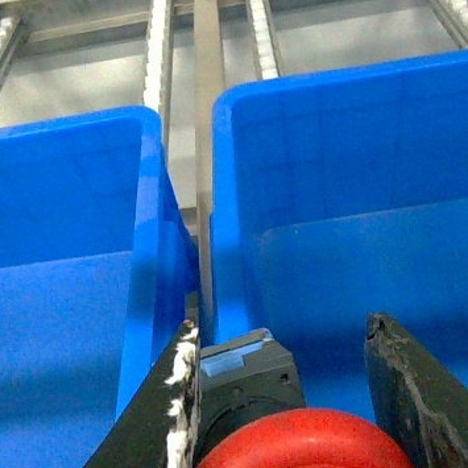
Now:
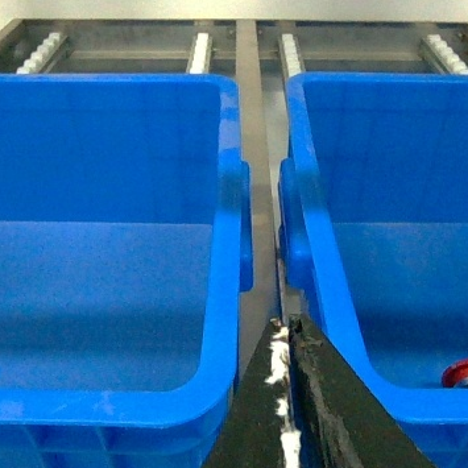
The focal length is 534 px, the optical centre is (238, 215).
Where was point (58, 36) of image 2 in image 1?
[10, 21]
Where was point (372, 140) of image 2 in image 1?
[324, 142]
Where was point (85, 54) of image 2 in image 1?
[43, 35]
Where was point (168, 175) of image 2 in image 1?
[116, 210]
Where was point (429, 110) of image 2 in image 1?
[380, 102]
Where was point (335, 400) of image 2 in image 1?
on the gripper
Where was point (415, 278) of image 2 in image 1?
[391, 279]
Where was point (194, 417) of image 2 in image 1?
out of view
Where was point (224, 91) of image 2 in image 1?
[145, 129]
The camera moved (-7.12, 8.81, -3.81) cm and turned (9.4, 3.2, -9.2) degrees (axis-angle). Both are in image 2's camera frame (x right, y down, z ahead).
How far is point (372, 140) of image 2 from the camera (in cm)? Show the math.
Same point in image 1: (324, 142)
Lens distortion: small
With the camera's turn undone = (324, 142) rotated by (-9.4, -3.2, 9.2) degrees = (297, 242)
Shift in y = 242 - 140 = 102 px
Pixels from centre = 242 - 215 = 27 px
Depth = (focal length * move down - pixels from centre * move ahead) / shift = (534 * 8.81 - 27 * (-3.81)) / 102 = (4704.54 - (-102.87)) / 102 = 4807.41 / 102 = 47.1 cm
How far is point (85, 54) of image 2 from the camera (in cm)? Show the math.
Same point in image 1: (43, 35)
Lens distortion: small
With the camera's turn undone = (43, 35) rotated by (-9.4, -3.2, 9.2) degrees = (42, 95)
Shift in x = 42 - 85 = -43 px
Pixels from centre = 42 - 238 = -196 px
Depth = (focal length * move right - pixels from centre * move ahead) / shift = (534 * (-7.12) - (-196) * (-3.81)) / (-43) = (-3802.08 - 746.76) / (-43) = -4548.84 / (-43) = 105.8 cm
